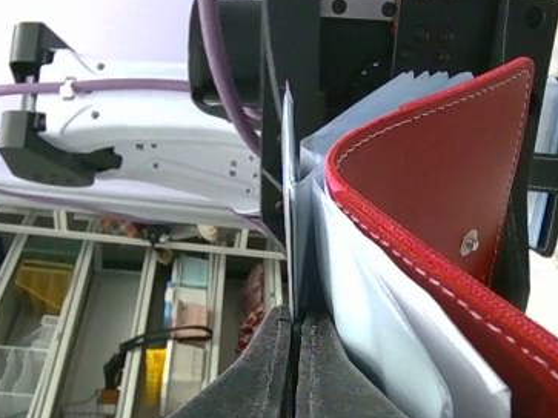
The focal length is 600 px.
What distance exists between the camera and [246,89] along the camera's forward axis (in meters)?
0.320

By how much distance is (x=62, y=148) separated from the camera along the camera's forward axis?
0.454m

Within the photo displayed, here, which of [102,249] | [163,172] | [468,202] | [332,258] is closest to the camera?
[332,258]

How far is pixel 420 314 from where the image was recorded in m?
0.092

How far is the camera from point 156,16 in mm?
861

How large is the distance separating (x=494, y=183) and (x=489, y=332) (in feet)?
0.312

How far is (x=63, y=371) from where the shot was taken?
2501 millimetres

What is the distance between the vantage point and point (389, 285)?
0.099 metres

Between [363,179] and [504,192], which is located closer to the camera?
[363,179]

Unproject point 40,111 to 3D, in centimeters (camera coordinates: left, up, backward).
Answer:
(16.1, 6.6, -42.7)

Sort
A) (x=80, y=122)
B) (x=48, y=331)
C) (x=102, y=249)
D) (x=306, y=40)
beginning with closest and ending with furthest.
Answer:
(x=306, y=40) < (x=80, y=122) < (x=48, y=331) < (x=102, y=249)

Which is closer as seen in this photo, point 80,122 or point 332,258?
point 332,258

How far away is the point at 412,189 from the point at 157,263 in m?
2.954

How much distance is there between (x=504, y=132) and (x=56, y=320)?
282.9 cm

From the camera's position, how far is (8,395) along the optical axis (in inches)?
94.39

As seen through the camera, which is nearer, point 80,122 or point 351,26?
point 351,26

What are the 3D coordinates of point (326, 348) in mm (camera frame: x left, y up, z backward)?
(-9, -26, -112)

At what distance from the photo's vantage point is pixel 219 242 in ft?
9.760

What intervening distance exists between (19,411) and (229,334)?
3.133 feet

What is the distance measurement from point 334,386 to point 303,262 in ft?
0.134

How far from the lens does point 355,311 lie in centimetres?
11.1

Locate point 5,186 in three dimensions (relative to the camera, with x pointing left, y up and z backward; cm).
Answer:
(41.8, 3.3, -96.1)

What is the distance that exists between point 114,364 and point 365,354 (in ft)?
8.631
